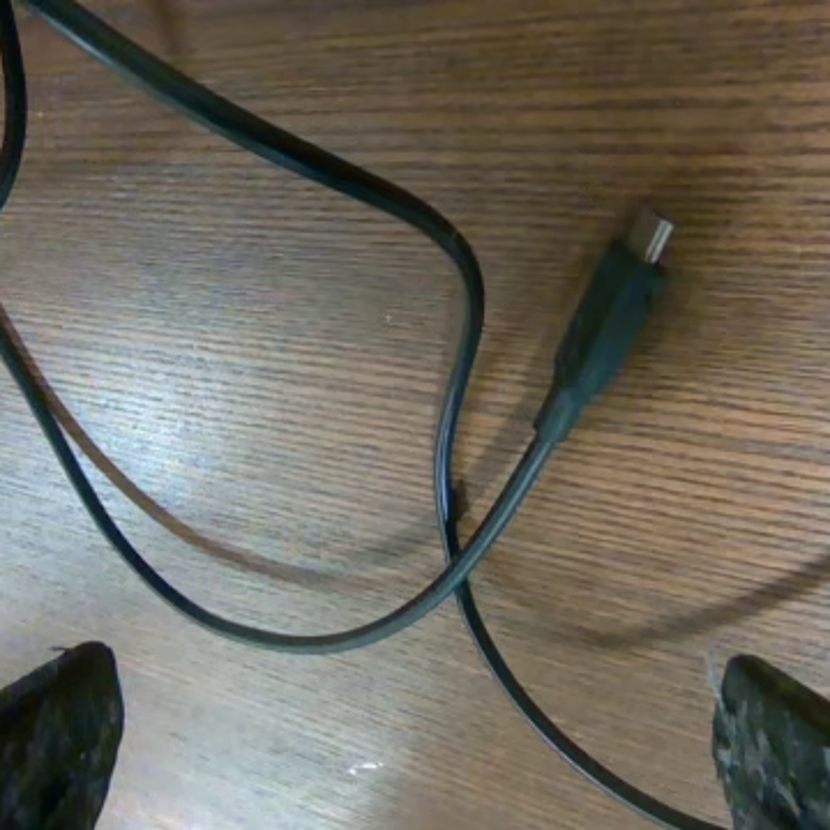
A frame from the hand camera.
What's the lateral misalignment of the plug relative to the jaws, in centimeters? A rough figure will do. -> right: 3 cm
Tool tip moves 2 cm along its heading. Still short of the plug afterwards? True or false? -> true
In the robot's wrist image, does the tool tip move up or down to aim at the plug? -> up
